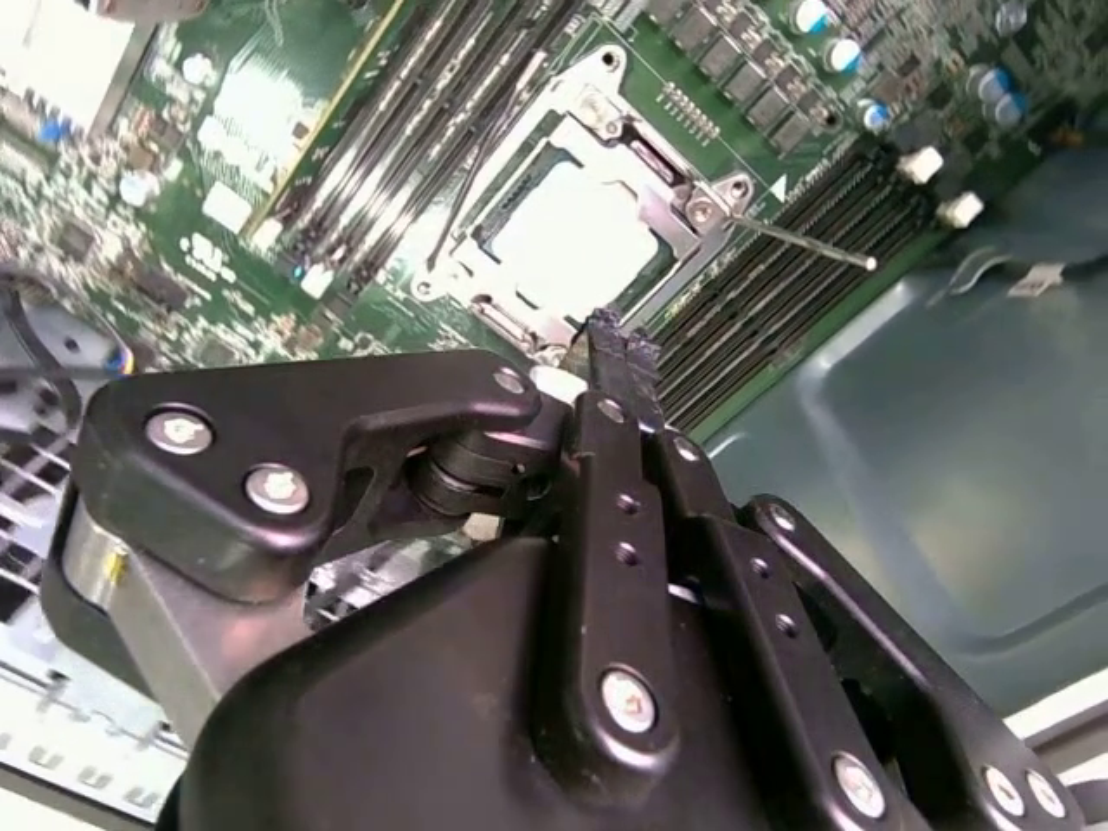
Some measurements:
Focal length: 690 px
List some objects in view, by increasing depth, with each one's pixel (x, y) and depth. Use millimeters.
- green motherboard: [262, 180]; 222 mm
- black memory slot: [769, 298]; 235 mm

